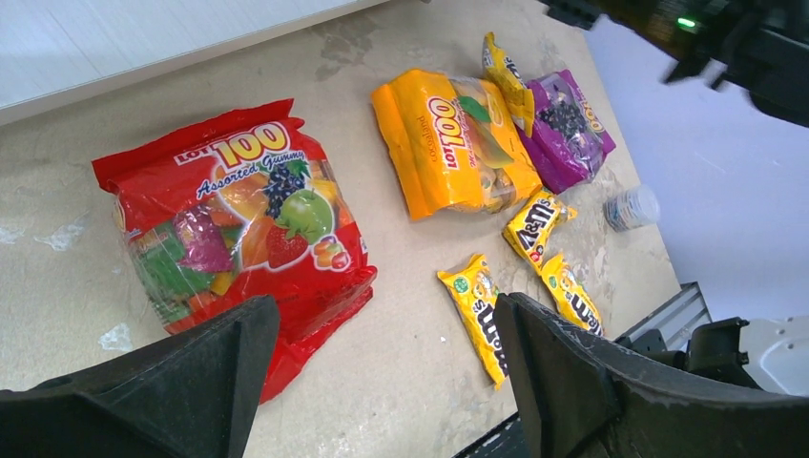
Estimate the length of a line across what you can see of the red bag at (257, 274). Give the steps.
Physical span ≈ 17.6 cm
Opposite edges: (191, 125), (300, 369)
Apparent span = √((300 − 191)² + (369 − 125)²) = 267 px
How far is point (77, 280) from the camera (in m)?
0.24
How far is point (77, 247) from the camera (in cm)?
24.8
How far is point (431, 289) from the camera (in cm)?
39.3
